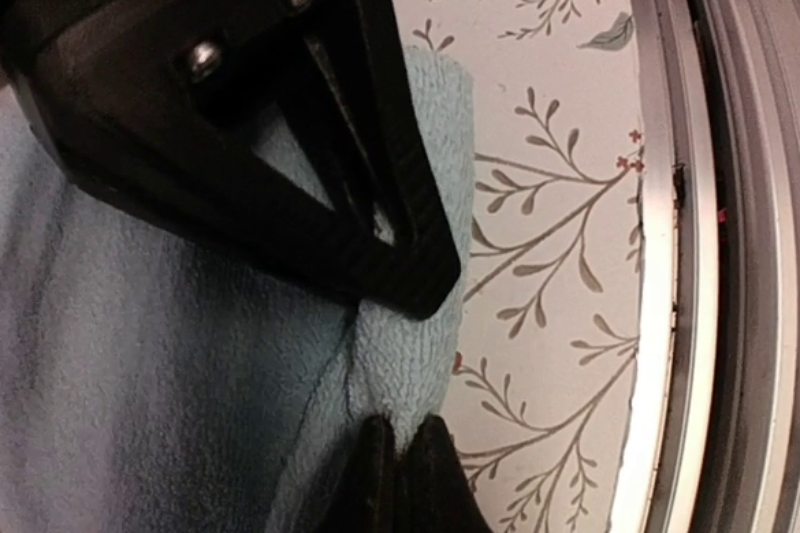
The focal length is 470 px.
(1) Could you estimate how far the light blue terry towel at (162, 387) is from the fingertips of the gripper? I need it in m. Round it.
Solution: Around 0.07 m.
